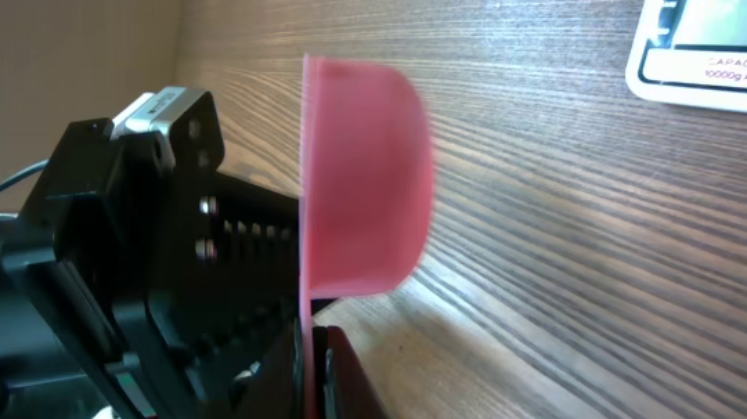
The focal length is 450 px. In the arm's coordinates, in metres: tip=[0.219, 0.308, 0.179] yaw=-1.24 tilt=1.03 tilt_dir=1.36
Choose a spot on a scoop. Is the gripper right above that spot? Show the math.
Scoop: at (367, 161)
Going straight down, the gripper lands at: (650, 269)
Error right in the picture ≈ -0.008 m
Error up in the picture ≈ 0.042 m
Picture right, in the arm's axes = (cos(yaw), sin(yaw)) = (cos(-1.24), sin(-1.24)) = (0.325, -0.946)
Picture up, in the arm's axes = (-sin(yaw), cos(yaw)) = (0.946, 0.325)
Move = error right · picture right + error up · picture up = -0.008 · (0.325, -0.946) + 0.042 · (0.946, 0.325) = (0.037, 0.021) m
Goal = tip + move = (0.219, 0.308) + (0.037, 0.021) = (0.256, 0.329) m
Distance to move = √(0.037² + 0.021²) = 0.043 m
Lined up (within 0.02 m)? 0.043 ≥ 0.02, so no
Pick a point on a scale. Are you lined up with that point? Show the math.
Scale: at (693, 65)
Going straight down, the gripper lands at: (650, 269)
Error right in the picture ≈ 0.022 m
Error up in the picture ≈ 0.086 m
Picture right, in the arm's axes = (cos(yaw), sin(yaw)) = (cos(-1.24), sin(-1.24)) = (0.325, -0.946)
Picture up, in the arm's axes = (-sin(yaw), cos(yaw)) = (0.946, 0.325)
Move = error right · picture right + error up · picture up = 0.022 · (0.325, -0.946) + 0.086 · (0.946, 0.325) = (0.089, 0.007) m
Goal = tip + move = (0.219, 0.308) + (0.089, 0.007) = (0.308, 0.315) m
Distance to move = √(0.089² + 0.007²) = 0.089 m
Lined up (within 0.02 m)? 0.089 ≥ 0.02, so no
